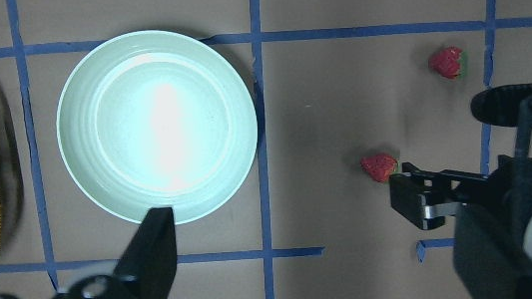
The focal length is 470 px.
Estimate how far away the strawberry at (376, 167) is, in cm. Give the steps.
Actual size ≈ 2.9 cm
Opposite edges: (369, 175), (389, 155)
Size in pixels = √((389 - 369)² + (175 - 155)²) = 28 px
Depth = focal length · actual size / size in pixels = 470 · 2.9 / 28 = 48.7 cm
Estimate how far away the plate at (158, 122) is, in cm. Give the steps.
Actual size ≈ 19.7 cm
Opposite edges: (57, 127), (257, 127)
Size in pixels = 257 - 57 = 200 px
Depth = focal length · actual size / size in pixels = 470 · 19.7 / 200 = 46.3 cm
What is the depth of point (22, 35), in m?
0.463
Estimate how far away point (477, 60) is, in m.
0.481
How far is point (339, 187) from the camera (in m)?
0.503
